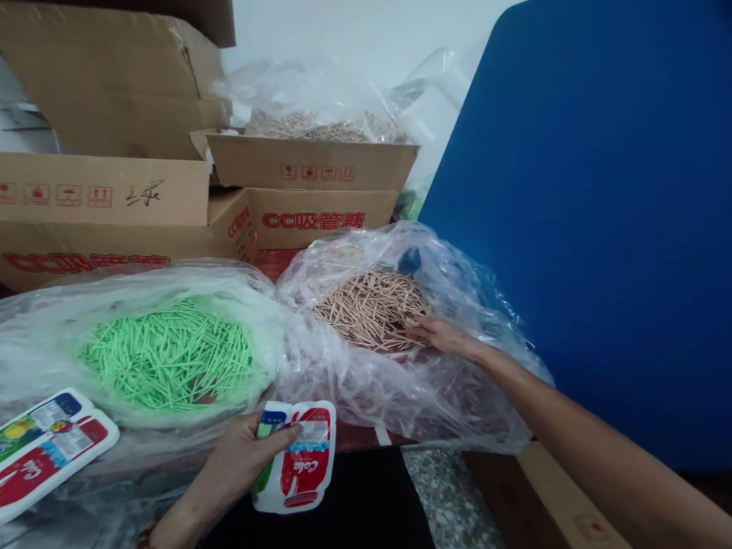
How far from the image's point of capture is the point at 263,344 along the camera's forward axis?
37.2cm

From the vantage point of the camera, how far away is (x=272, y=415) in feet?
0.82

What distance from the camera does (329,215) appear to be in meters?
0.69

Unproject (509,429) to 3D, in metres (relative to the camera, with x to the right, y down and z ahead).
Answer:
(0.198, 0.293, 0.380)

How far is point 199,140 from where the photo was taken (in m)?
0.47

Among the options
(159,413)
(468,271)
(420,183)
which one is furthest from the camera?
(420,183)

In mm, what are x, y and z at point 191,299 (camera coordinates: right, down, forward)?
(-343, 66, 417)

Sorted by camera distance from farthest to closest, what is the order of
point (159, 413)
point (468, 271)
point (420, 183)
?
1. point (420, 183)
2. point (468, 271)
3. point (159, 413)

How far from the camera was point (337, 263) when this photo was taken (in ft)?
1.82

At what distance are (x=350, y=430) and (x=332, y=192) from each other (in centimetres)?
66.4

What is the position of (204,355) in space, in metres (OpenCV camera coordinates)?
(-0.287, 0.192, 0.380)

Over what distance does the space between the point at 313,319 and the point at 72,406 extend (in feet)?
1.28

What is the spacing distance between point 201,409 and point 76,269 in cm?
42.9

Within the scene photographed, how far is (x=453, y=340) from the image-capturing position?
1.349 feet

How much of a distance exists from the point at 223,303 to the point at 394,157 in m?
0.59

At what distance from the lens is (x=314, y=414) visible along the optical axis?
283 millimetres

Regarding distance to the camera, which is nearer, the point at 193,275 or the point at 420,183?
the point at 193,275

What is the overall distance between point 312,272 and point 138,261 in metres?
0.34

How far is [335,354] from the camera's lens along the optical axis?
1.334 ft

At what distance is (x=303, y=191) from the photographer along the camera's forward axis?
602mm

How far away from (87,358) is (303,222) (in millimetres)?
602

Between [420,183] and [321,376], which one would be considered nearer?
[321,376]
